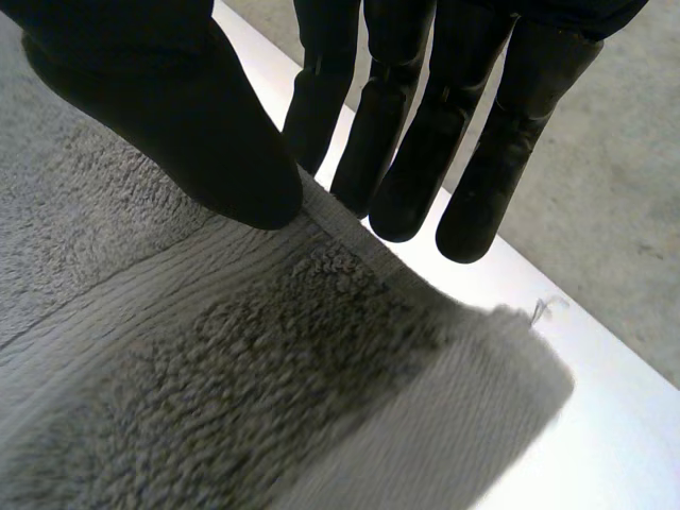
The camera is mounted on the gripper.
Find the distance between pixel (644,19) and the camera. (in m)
roughly 0.474 metres
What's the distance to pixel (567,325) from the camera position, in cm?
roughly 49.5 centimetres
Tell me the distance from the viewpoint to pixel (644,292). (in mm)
roughly 530 millimetres
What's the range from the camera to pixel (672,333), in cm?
roughly 52.4 centimetres
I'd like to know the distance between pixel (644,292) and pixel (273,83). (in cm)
roughly 57.8 centimetres
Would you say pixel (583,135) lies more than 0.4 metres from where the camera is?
yes
